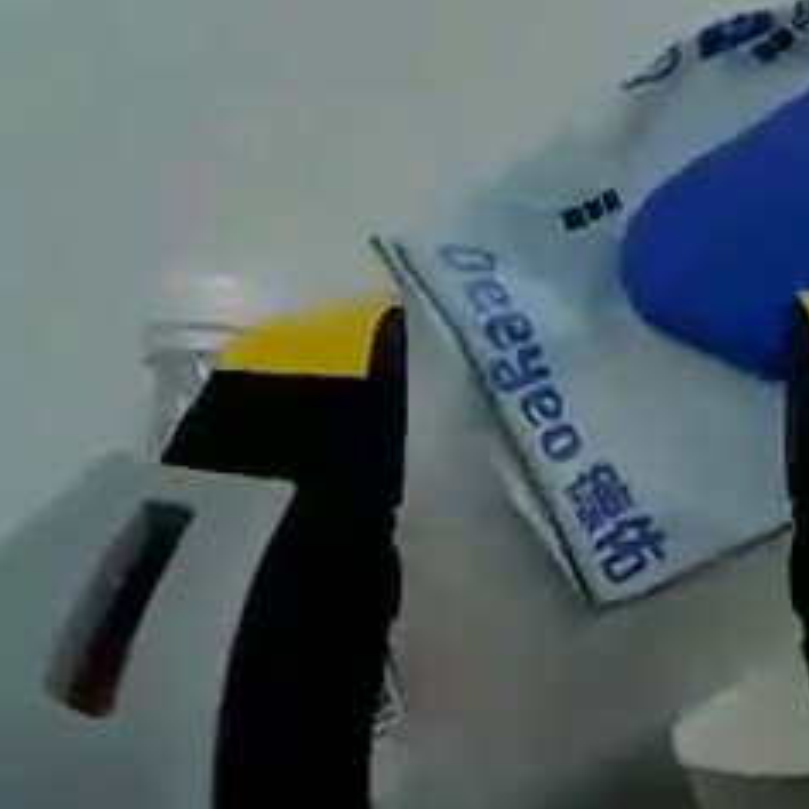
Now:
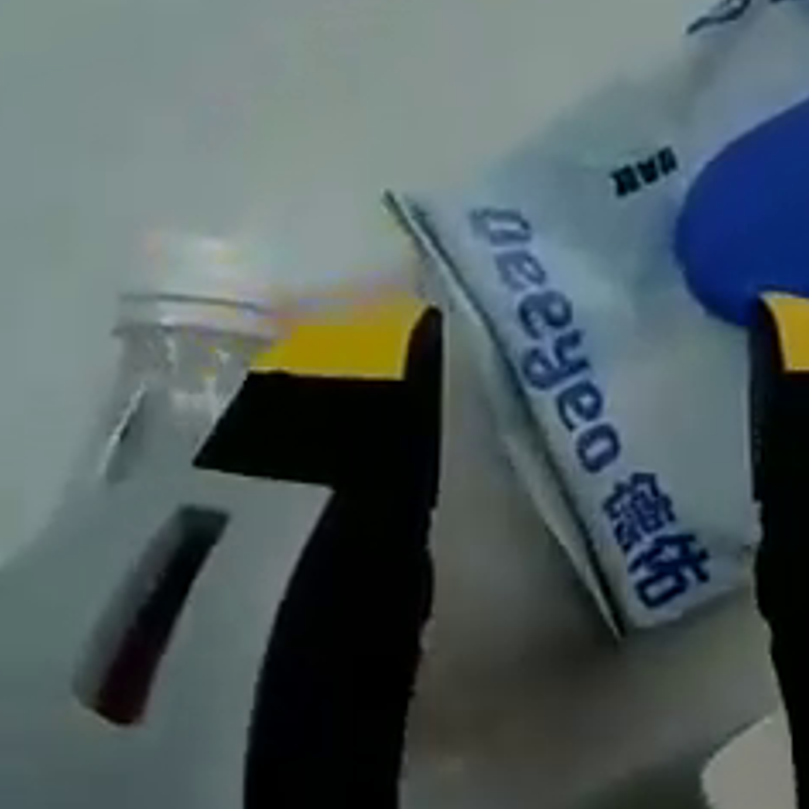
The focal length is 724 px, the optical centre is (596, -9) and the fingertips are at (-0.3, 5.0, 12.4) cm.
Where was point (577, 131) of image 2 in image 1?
[530, 179]
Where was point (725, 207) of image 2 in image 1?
[664, 236]
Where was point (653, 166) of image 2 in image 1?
[597, 205]
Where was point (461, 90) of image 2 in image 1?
[428, 149]
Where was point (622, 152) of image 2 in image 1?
[569, 195]
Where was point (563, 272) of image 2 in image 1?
[524, 296]
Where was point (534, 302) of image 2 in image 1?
[499, 320]
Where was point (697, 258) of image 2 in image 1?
[640, 281]
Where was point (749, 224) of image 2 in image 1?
[687, 250]
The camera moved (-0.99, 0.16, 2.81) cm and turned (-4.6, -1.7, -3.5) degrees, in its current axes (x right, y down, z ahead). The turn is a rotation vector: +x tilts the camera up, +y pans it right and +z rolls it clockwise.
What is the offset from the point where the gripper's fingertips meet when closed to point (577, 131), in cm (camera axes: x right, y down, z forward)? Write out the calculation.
In image 1: (530, 179)
Lens distortion: small
Corrected for the turn = (530, 179) rotated by (4.6, 1.7, 3.5) degrees = (543, 114)
Shift in x = 543 − 577 = -34 px
Pixels from centre = 543 − 596 = -53 px
Depth = (focal length × move right − pixels from centre × move ahead) / shift = (724 × (-0.99) − (-53) × 2.81) / (-34) = (-716.76 − (-148.93)) / (-34) = -567.83 / (-34) = 16.7 cm
Right of the camera = (x − centre x) × depth / focal length = (577 − 596) × 16.7 / 724 = -0.4 cm
Down from the camera = (y − centre y) × depth / focal length = (131 − (-9)) × 16.7 / 724 = 3.2 cm
From the fingertips = (right, down, depth) − fingertips = (-0.4, 3.2, 16.7) − (-0.3, 5.0, 12.4) = (-0.1, -1.8, 4.3) cm
Would the fingertips close on that exact spot? no
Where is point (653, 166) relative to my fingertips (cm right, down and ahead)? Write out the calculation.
In image 1: (597, 205)
Lens distortion: small
Corrected for the turn = (597, 205) rotated by (4.6, 1.7, 3.5) degrees = (607, 144)
Shift in x = 607 − 653 = -46 px
Pixels from centre = 607 − 596 = 11 px
Depth = (focal length × move right − pixels from centre × move ahead) / shift = (724 × (-0.99) − 11 × 2.81) / (-46) = (-716.76 − 30.91) / (-46) = -747.67 / (-46) = 16.3 cm
Right of the camera = (x − centre x) × depth / focal length = (653 − 596) × 16.3 / 724 = 1.3 cm
Down from the camera = (y − centre y) × depth / focal length = (166 − (-9)) × 16.3 / 724 = 3.9 cm
From the fingertips = (right, down, depth) − fingertips = (1.3, 3.9, 16.3) − (-0.3, 5.0, 12.4) = (1.6, -1.1, 3.9) cm
Would the fingertips close on that exact spot? no
